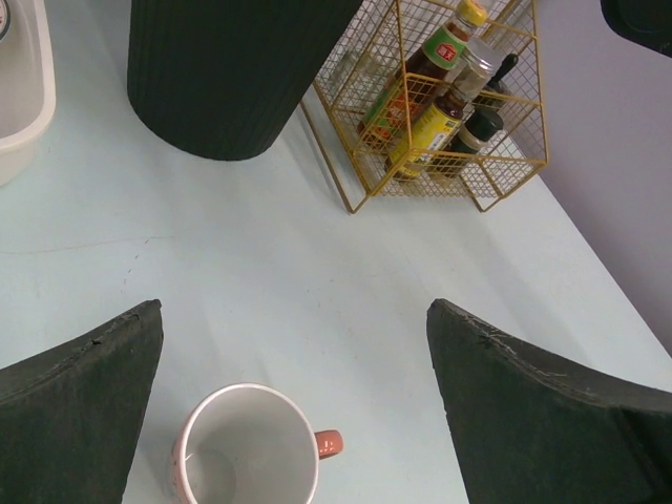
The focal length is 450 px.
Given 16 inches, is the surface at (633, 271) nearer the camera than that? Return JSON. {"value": false}
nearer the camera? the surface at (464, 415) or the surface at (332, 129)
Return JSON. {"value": "surface at (464, 415)"}
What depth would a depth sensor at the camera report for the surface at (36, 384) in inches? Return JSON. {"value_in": 3.0}
